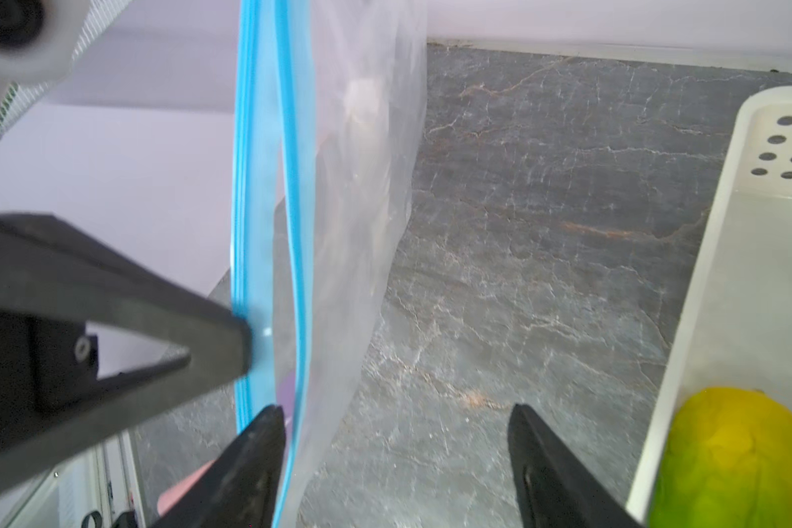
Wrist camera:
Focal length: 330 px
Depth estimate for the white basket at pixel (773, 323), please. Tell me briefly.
Close to 21.5 cm.

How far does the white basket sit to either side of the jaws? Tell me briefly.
Close to 24.4 cm to the right.

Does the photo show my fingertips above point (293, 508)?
Yes.

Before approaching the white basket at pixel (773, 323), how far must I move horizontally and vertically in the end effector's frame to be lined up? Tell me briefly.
It's 24.4 cm to the right and 5.4 cm down.

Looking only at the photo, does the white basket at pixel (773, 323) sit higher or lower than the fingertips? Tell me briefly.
In the photo, the white basket at pixel (773, 323) appears higher than the fingertips.

